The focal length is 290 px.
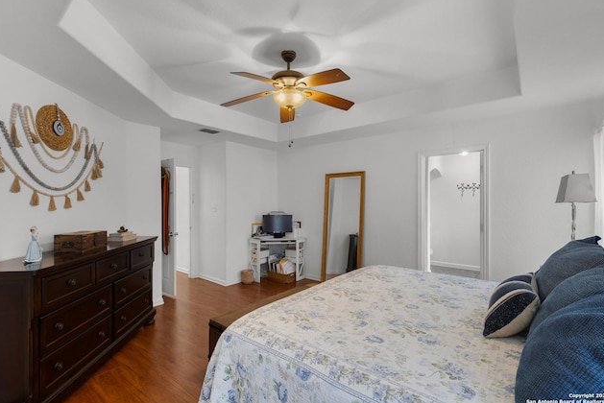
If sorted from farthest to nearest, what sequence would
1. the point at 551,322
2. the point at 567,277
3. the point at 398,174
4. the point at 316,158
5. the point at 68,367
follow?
the point at 316,158 → the point at 398,174 → the point at 68,367 → the point at 567,277 → the point at 551,322

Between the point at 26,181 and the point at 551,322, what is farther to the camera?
the point at 26,181

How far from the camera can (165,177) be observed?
412 cm

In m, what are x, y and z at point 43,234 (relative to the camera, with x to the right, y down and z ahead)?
(-2.11, 0.27, 2.39)

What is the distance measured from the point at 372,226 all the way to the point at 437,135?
1.55m

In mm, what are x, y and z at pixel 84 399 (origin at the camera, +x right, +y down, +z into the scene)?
(-1471, 1339, 1984)

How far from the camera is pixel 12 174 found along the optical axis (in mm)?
2136

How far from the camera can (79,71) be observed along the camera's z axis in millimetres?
2243

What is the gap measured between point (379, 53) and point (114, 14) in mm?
2026

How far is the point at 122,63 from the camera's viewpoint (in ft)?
7.58

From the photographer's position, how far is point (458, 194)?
515 cm

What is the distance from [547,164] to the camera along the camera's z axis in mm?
3112

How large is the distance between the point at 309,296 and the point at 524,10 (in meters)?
2.07

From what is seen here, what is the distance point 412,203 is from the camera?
13.1 feet

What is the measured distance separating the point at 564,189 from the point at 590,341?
2295 millimetres

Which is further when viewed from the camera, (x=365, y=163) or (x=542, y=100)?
(x=365, y=163)

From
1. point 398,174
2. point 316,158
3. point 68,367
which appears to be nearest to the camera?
point 68,367

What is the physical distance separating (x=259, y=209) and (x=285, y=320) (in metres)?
3.77

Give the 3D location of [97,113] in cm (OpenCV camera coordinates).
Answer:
(-209, -90, 299)

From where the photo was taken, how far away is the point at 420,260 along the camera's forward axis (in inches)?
155

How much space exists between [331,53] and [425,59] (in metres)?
0.88

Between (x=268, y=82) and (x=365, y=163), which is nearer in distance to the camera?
(x=268, y=82)

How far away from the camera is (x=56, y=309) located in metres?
1.91
